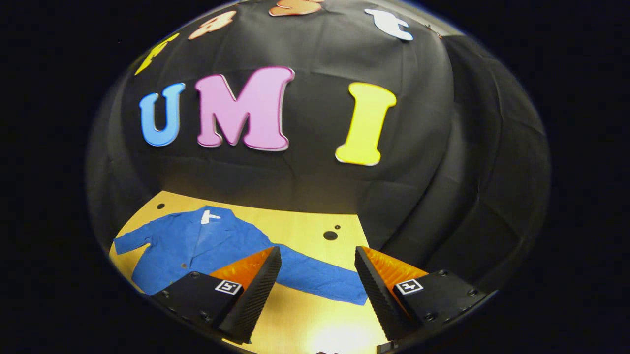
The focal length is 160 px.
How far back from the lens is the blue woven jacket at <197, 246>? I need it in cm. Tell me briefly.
Somewhere near 37.6 cm.
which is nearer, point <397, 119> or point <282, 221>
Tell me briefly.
Point <397, 119>, by the look of it.
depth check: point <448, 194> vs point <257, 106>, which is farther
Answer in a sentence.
Point <448, 194> is further.
